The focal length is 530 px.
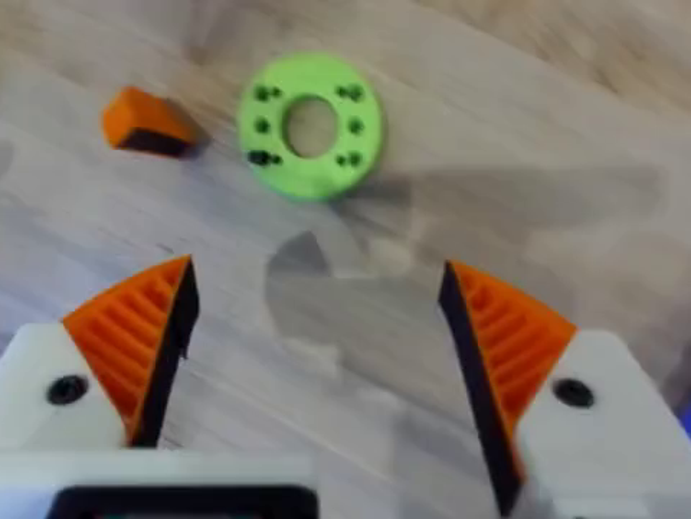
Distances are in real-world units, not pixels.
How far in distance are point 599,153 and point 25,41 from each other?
389mm

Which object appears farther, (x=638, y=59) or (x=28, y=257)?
(x=28, y=257)

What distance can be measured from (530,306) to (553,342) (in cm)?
1.6

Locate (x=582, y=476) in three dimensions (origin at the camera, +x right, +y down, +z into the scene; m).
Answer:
(0.045, 0.041, 0.103)

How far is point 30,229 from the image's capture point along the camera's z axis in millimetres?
364

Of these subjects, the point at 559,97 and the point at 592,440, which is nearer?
the point at 592,440

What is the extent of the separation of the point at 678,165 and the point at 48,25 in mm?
420

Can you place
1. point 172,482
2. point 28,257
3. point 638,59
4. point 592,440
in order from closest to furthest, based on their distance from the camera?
point 172,482 < point 592,440 < point 638,59 < point 28,257

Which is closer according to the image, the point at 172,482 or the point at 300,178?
the point at 172,482

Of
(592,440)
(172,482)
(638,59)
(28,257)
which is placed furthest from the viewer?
(28,257)

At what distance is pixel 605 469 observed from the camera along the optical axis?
10.5cm

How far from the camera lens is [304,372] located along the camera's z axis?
1.190 ft

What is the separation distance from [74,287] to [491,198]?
0.294 meters

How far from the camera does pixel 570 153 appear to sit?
1.101ft

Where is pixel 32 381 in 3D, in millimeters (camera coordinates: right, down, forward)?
(-72, 28, 116)

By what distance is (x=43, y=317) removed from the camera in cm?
37.0

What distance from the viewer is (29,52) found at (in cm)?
35.1

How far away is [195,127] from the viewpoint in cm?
34.9

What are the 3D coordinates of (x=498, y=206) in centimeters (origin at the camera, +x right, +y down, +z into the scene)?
(9.7, -3.4, 34.2)

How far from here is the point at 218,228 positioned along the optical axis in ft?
1.165

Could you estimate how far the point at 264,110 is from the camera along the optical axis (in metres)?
0.327

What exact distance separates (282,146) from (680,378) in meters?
0.289

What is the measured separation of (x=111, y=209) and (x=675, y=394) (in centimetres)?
39.1
